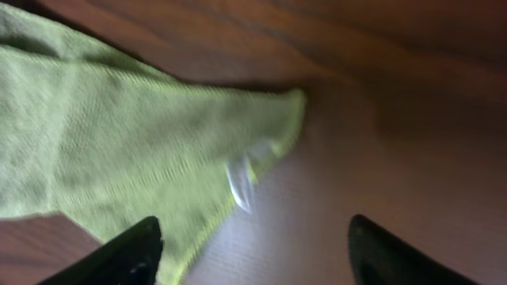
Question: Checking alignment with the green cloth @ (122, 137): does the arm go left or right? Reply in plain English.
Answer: The lateral correction needed for the green cloth @ (122, 137) is to the left.

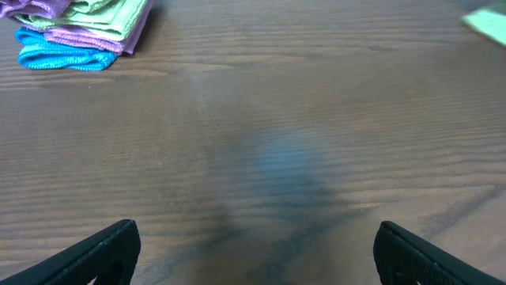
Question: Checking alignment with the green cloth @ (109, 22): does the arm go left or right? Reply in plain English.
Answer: The lateral correction needed for the green cloth @ (109, 22) is to the left.

